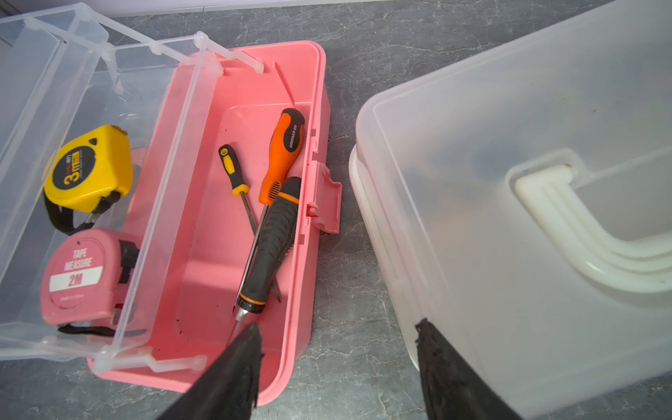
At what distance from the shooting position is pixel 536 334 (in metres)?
0.083

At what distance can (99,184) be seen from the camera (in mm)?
166

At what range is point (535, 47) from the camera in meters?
0.127

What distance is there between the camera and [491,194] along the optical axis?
0.102 metres

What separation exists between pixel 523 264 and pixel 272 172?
0.211 m

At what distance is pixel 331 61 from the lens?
0.304m

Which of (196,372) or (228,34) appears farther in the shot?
(228,34)

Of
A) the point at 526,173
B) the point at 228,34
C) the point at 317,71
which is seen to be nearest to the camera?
the point at 526,173

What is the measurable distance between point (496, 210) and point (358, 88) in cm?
23.2

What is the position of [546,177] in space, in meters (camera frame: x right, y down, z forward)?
(0.088, -0.011, 0.098)

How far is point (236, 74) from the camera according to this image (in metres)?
0.256

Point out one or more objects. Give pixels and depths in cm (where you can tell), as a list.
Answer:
- white toolbox (490, 127)
- pink toolbox (203, 255): 25.0 cm

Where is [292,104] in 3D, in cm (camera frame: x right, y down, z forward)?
(-5.3, -11.3, 28.3)

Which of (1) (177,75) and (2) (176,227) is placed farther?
(1) (177,75)

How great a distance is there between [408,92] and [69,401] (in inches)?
15.49

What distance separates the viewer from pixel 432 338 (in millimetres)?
84

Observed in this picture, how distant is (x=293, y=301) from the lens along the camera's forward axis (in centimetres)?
15.3

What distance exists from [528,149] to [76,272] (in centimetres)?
26.2
